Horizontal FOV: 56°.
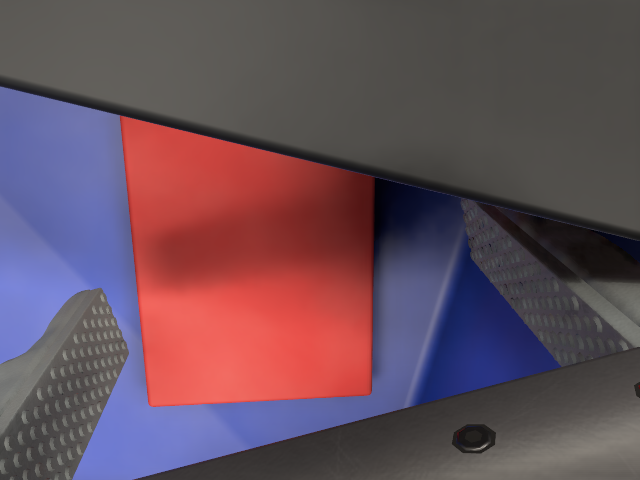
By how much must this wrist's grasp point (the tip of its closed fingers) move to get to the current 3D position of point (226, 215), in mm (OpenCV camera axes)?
(-25, -19, 35)

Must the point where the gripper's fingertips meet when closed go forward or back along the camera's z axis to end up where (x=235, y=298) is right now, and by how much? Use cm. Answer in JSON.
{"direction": "forward", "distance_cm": 4.4}

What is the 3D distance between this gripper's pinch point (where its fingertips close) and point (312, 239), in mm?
42

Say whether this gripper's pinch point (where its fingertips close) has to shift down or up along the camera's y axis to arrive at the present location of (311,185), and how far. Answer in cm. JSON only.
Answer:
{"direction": "up", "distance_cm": 3.0}

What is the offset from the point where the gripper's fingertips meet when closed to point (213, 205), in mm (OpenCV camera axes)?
(-29, -23, 34)

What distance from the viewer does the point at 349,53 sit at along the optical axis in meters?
0.073

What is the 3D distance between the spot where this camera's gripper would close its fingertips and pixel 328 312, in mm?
53

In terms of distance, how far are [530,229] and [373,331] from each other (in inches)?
4.86

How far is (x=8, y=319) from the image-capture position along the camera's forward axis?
0.780 ft

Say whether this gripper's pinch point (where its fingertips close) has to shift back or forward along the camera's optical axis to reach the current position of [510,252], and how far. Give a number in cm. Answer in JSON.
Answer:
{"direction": "back", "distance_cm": 4.2}

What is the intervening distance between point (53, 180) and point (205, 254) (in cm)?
6.3

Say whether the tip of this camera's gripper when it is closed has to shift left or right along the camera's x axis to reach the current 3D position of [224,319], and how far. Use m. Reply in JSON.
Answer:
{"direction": "left", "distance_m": 0.027}

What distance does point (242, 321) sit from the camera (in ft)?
0.761

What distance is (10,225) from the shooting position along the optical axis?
22.8 cm

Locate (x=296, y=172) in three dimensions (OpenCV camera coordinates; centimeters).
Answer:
(-0.9, -2.4, 21.8)

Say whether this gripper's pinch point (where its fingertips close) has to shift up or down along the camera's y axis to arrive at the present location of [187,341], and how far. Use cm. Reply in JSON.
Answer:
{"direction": "down", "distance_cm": 2.9}

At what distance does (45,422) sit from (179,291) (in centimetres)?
9.7

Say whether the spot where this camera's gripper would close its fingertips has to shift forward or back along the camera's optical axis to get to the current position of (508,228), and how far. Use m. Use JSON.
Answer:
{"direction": "back", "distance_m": 0.041}

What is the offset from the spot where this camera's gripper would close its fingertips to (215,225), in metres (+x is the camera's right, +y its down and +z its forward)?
(-0.029, -0.016, 0.036)

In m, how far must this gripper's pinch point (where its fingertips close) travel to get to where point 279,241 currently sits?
0.041
